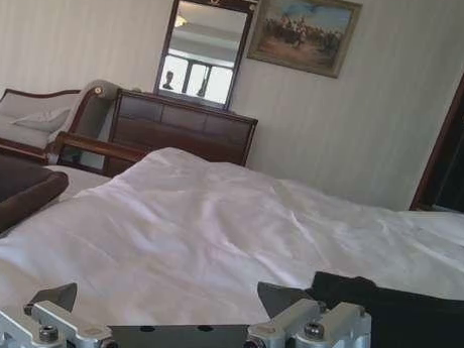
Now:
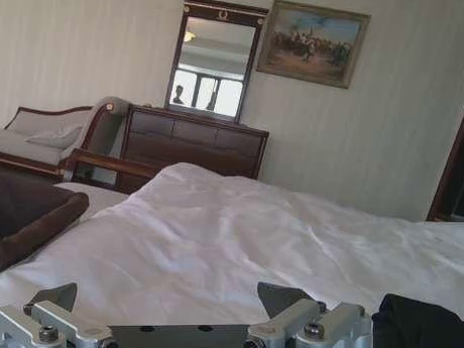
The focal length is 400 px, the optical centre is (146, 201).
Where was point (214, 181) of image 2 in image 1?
[200, 166]
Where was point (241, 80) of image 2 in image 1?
[231, 67]
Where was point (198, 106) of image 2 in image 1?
[188, 92]
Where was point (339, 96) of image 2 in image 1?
[328, 85]
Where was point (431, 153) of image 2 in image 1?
[416, 145]
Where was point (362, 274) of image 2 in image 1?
[341, 259]
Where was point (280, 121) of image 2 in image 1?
[269, 109]
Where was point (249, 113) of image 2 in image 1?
[239, 100]
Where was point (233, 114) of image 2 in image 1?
[223, 101]
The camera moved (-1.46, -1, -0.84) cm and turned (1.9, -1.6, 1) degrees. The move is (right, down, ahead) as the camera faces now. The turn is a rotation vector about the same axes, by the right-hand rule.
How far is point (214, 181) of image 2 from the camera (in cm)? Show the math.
In image 1: (200, 166)
Lens distortion: small
With the camera's turn undone = (200, 166) rotated by (-1.9, 1.6, -1) degrees = (211, 178)
Shift in x = 211 - 214 = -3 px, too small to triangulate
Depth by eye ≈ 148.0 cm
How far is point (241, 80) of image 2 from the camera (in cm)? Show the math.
In image 1: (231, 67)
Lens distortion: small
With the camera's turn undone = (231, 67) rotated by (-1.9, 1.6, -1) degrees = (240, 79)
Shift in x = 240 - 241 = -1 px, too small to triangulate
Depth by eye ≈ 346.8 cm
